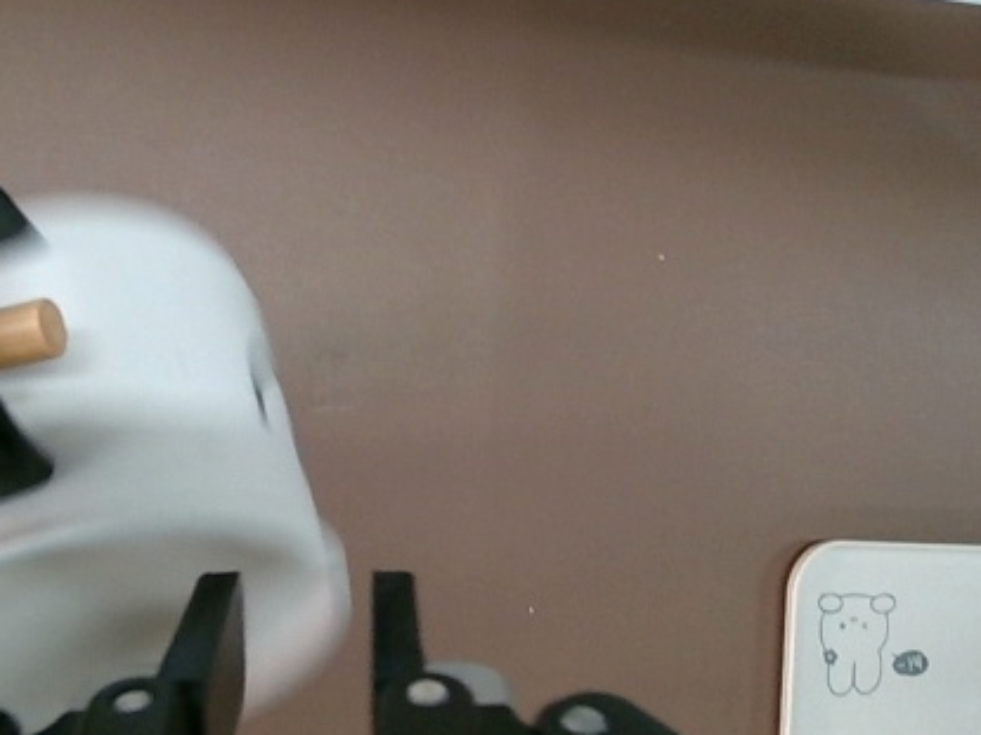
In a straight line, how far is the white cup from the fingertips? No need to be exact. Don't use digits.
five centimetres
